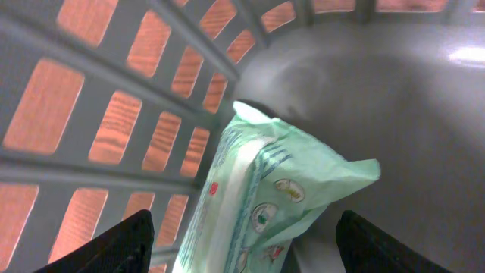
Query: How should I move — left/right, up/down — so the gripper aims at the pale green packet at column 280, row 175? Measure in cm.
Result: 1 centimetre right and 2 centimetres up.
